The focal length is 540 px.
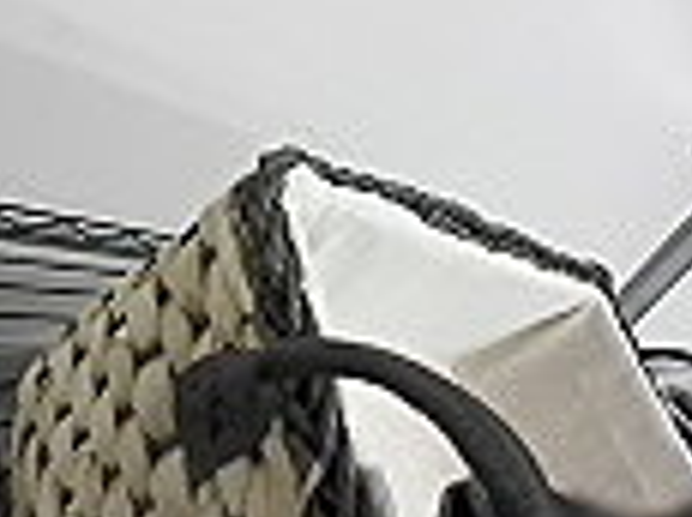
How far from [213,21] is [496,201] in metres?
0.598

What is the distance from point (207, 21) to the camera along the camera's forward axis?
1.723 ft

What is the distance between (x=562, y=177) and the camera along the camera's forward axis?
102.4 centimetres

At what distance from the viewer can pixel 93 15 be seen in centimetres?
47.2

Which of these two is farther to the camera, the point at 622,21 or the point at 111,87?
the point at 622,21

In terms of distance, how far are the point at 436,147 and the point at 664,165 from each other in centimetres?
75.7

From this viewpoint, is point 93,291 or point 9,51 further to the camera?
point 93,291

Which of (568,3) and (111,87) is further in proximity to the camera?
(568,3)

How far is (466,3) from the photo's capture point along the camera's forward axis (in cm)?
65.7

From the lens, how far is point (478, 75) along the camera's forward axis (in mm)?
739

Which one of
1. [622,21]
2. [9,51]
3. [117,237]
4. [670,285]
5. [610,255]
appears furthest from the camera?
[670,285]

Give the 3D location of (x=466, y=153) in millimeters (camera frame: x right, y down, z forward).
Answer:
(188, -164, 831)

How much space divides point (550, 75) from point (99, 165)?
64.1cm

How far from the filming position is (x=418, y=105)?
2.369ft

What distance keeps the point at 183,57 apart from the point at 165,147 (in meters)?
0.097

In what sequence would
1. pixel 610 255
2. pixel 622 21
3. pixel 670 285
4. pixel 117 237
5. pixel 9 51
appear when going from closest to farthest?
1. pixel 9 51
2. pixel 117 237
3. pixel 622 21
4. pixel 610 255
5. pixel 670 285

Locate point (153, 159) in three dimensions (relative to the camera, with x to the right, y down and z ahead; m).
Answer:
(-0.199, -0.103, 0.584)

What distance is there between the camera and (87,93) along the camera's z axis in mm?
506

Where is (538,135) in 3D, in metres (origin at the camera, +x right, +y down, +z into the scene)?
(0.327, -0.209, 0.896)

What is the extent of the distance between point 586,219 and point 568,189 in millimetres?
174

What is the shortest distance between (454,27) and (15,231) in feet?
1.761

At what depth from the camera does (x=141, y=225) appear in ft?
2.052

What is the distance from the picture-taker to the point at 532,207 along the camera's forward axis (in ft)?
3.400
